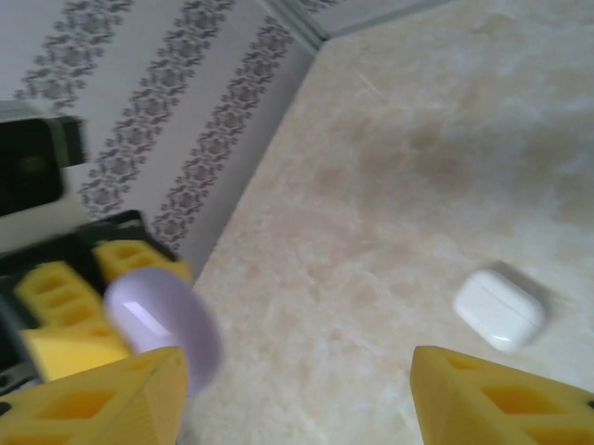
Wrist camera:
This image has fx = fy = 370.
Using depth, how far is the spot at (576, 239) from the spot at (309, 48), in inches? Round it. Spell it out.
twenty-six inches
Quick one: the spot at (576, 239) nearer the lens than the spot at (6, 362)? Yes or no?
no
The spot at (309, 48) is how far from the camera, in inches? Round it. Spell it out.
thirty inches
